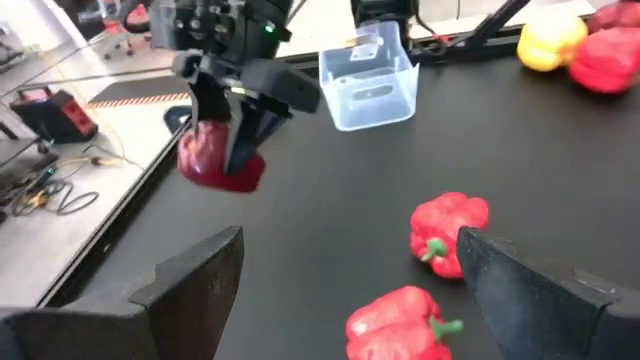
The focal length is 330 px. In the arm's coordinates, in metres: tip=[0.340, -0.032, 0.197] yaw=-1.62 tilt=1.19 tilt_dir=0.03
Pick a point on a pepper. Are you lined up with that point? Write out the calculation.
Pepper: pixel (454, 210)
Going straight down, the gripper lands: below the image
Offset right in the image ≈ 0.079 m
Offset up in the image ≈ 0.126 m
Image right, in the arm's axes = (cos(yaw), sin(yaw)) = (cos(-1.62), sin(-1.62)) = (-0.049, -0.999)
Image up, in the arm's axes = (-sin(yaw), cos(yaw)) = (0.999, -0.049)
Move = offset right · image right + offset up · image up = 0.079 · (-0.049, -0.999) + 0.126 · (0.999, -0.049) = (0.122, -0.085) m
Target = tip + move = (0.340, -0.032) + (0.122, -0.085) = (0.462, -0.117) m
Length of the move = √(0.122² + (-0.085)²) = 0.149 m
Lined up (within 0.02 m)? 0.149 ≥ 0.02, so no
